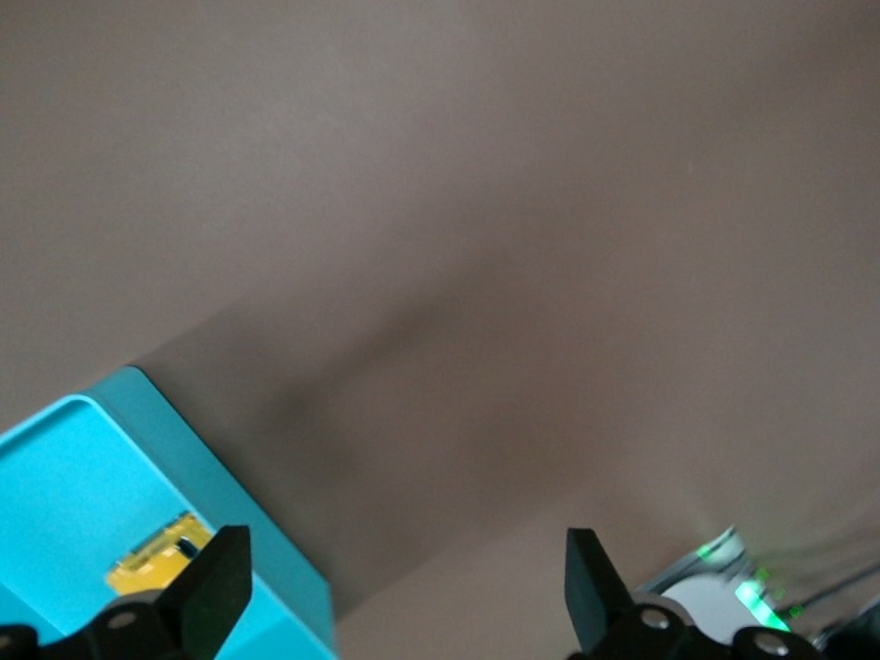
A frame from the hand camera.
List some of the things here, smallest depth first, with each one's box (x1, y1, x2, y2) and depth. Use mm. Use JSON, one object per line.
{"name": "yellow toy car", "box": [106, 513, 212, 595], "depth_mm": 469}
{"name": "blue plastic bin", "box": [0, 367, 336, 660], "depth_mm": 474}

